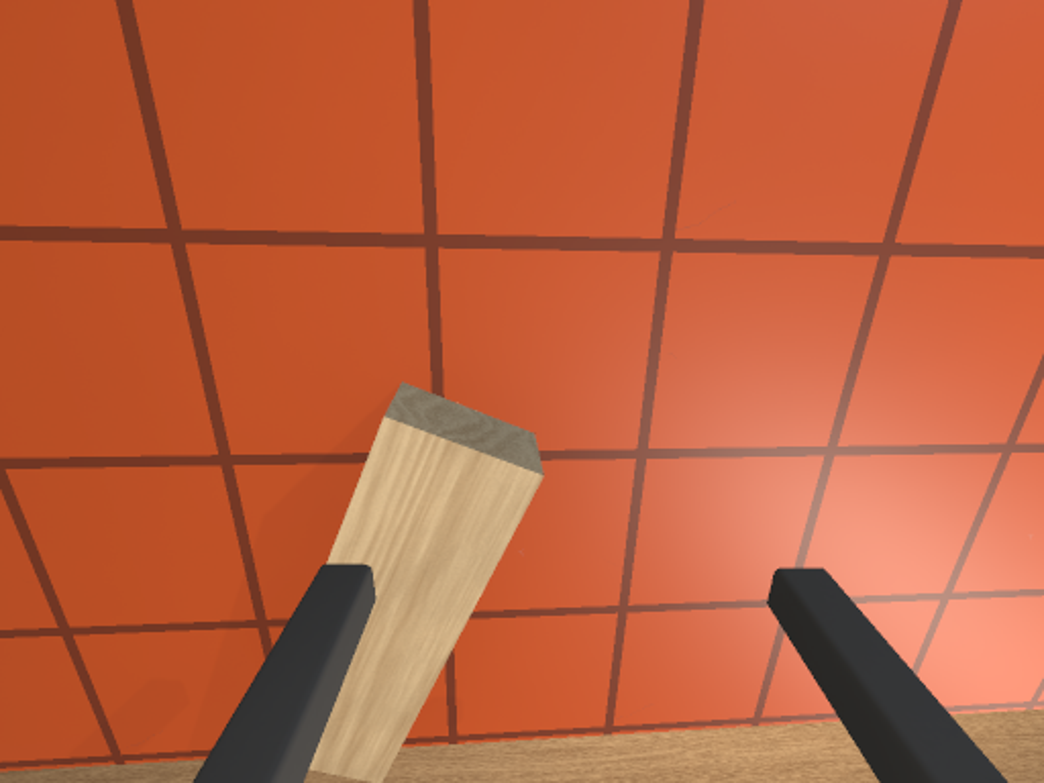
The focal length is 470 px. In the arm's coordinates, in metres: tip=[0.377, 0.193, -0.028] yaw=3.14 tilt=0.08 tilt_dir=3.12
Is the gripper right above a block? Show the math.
Block: pixel (423, 561)
Spot straight below the gripper: (546, 477)
Gap right in the picture ≈ -0.034 m
Gap up in the picture ≈ -0.009 m
Picture right, in the arm's axes = (cos(yaw), sin(yaw)) = (cos(3.14), sin(3.14)) = (-1.000, 0.002)
Picture up, in the arm's axes = (-sin(yaw), cos(yaw)) = (-0.002, -1.000)
Move = gap right × picture right + gap up × picture up = -0.034 × (-1.000, 0.002) + (-0.009) × (-0.002, -1.000) = (0.034, 0.009) m
Goal = tip + move = (0.377, 0.193) + (0.034, 0.009) = (0.411, 0.202) m
Length of the move = √(0.034² + 0.009²) = 0.035 m
Lined up (within 0.02 m)? 0.035 ≥ 0.02, so no
